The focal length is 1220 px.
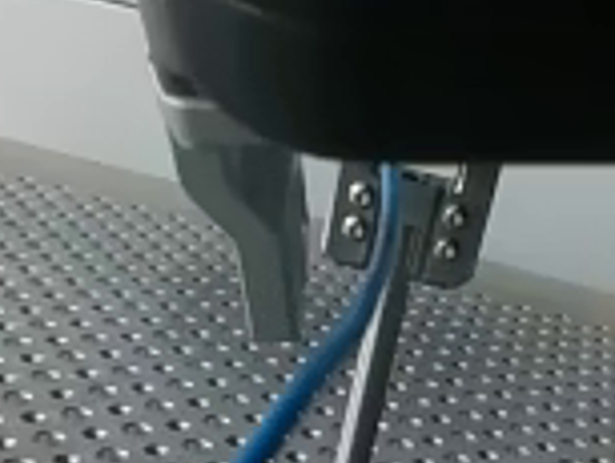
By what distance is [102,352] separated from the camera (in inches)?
17.62

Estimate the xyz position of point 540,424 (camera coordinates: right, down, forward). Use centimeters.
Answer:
(8.8, 7.3, 45.5)

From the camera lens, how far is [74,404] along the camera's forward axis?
403 mm

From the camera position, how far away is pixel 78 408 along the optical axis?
1.313 ft

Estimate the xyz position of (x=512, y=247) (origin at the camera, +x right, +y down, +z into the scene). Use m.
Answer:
(0.186, 0.014, 1.099)

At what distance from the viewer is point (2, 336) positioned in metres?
0.445

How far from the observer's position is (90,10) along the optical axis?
44.94 inches

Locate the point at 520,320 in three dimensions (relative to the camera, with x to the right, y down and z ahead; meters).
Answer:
(0.101, 0.042, 0.570)

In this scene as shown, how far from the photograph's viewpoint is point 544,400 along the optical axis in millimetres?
478

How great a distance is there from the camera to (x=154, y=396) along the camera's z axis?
1.369ft

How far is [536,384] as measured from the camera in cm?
49.2

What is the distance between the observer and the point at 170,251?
0.569 m
